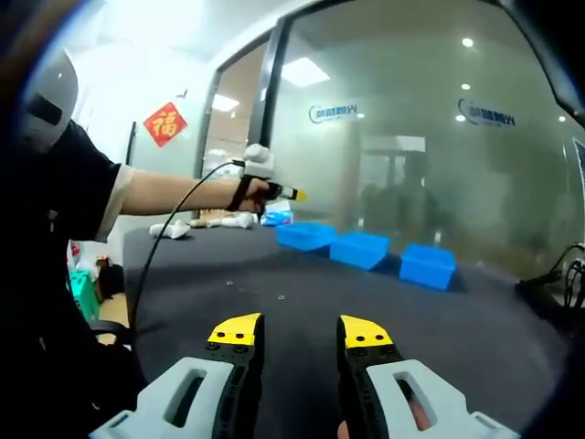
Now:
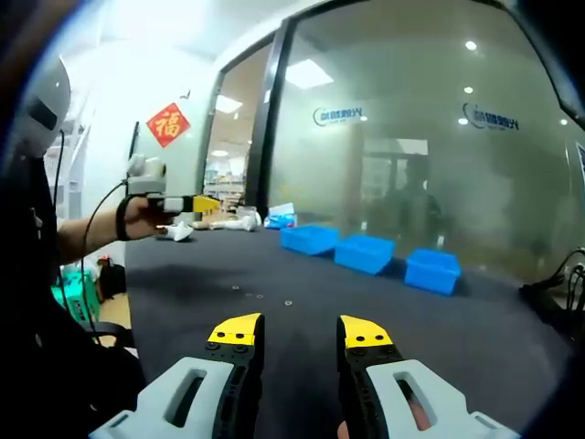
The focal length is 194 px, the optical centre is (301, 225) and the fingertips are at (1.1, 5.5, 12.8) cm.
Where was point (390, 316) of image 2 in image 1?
[387, 314]
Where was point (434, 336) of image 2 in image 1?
[429, 332]
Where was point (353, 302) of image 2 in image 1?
[349, 299]
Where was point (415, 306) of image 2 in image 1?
[410, 302]
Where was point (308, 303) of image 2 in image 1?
[302, 298]
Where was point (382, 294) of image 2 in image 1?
[378, 290]
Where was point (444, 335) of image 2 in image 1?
[439, 331]
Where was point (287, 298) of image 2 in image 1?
[281, 293]
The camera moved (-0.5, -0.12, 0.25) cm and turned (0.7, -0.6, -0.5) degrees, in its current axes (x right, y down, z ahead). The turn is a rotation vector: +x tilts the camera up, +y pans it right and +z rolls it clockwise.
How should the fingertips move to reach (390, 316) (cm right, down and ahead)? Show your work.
Match in image 1: (387, 314)
Lens distortion: too large to triangulate
Depth ≈ 23.2 cm
Right of the camera ≈ 12.6 cm
Down from the camera ≈ 12.9 cm
From the fingertips = (right, down, depth) - fingertips = (12.6, 12.9, 23.2) - (1.1, 5.5, 12.8) = (11.5, 7.4, 10.4) cm
Is that point where the fingertips would close? no
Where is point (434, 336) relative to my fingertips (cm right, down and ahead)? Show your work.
Match in image 1: (429, 332)
Lens distortion: too large to triangulate
Depth ≈ 17.6 cm
Right of the camera ≈ 17.1 cm
Down from the camera ≈ 14.3 cm
From the fingertips = (right, down, depth) - fingertips = (17.1, 14.3, 17.6) - (1.1, 5.5, 12.8) = (16.0, 8.8, 4.8) cm
Is that point where the fingertips would close? no
